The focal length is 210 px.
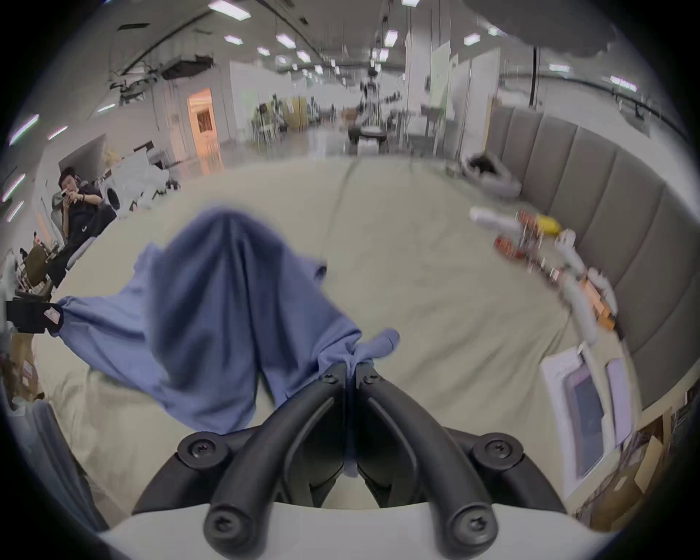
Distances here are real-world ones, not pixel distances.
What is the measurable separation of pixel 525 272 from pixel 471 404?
290mm

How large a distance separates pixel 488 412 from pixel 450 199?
0.519 m

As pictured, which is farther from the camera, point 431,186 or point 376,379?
point 431,186

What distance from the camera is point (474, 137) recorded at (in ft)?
6.941

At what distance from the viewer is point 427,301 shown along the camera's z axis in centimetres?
26.5

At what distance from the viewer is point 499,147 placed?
24.13 inches

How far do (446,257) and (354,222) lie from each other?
7.36 inches

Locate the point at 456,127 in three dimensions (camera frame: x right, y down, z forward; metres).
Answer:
(1.766, -2.546, 2.526)

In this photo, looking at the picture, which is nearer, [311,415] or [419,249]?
[311,415]

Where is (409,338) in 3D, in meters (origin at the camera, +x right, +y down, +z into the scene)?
(0.069, 0.067, 0.227)

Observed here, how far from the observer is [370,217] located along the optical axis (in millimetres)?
416

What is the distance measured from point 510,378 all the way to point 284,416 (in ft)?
0.841

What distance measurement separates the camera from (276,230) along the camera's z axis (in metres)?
0.386

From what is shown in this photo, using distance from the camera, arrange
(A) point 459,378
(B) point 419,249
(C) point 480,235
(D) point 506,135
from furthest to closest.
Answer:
(D) point 506,135, (C) point 480,235, (B) point 419,249, (A) point 459,378

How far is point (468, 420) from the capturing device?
6.20 inches

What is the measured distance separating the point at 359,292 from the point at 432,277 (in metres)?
0.114

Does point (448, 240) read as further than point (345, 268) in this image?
Yes

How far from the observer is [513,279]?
295mm

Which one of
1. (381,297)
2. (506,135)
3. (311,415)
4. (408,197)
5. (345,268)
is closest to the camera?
(311,415)

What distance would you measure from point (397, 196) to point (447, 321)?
14.69 inches

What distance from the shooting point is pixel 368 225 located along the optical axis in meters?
0.393

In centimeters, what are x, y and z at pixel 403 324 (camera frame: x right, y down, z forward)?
(6.5, 5.3, 24.1)

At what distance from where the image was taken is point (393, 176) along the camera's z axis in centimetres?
62.6
